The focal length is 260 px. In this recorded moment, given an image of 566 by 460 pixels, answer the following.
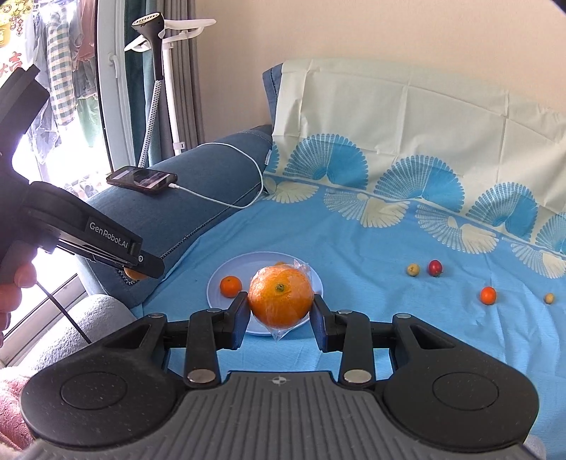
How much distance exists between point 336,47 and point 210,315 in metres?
0.914

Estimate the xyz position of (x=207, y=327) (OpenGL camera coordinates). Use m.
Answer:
(-0.024, -0.030, -0.083)

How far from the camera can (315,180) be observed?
2.592ft

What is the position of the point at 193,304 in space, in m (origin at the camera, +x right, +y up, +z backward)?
(-0.148, -0.114, -0.423)

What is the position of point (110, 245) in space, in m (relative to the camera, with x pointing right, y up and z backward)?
(-0.099, -0.005, -0.131)

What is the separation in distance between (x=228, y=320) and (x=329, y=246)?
47.9cm

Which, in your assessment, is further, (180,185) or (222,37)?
(222,37)

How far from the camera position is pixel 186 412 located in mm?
43

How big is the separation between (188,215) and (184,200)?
0.034 meters

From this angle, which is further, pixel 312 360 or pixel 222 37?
pixel 222 37

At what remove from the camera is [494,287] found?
16.65 inches

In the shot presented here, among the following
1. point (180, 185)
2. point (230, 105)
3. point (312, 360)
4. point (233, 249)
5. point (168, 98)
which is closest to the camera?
point (312, 360)

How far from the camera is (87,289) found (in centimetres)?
41.5

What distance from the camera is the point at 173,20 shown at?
57.9cm

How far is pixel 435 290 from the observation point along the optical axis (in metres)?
0.441

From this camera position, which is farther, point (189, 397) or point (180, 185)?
point (180, 185)

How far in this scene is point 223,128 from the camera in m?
1.095

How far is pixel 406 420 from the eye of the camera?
1.55 inches

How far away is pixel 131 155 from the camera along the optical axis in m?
1.034

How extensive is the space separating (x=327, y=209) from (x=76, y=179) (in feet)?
7.504

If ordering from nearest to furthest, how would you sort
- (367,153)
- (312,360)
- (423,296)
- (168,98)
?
(312,360) < (423,296) < (367,153) < (168,98)

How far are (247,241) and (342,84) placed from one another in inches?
20.33

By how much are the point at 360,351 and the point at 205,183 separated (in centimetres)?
55.3
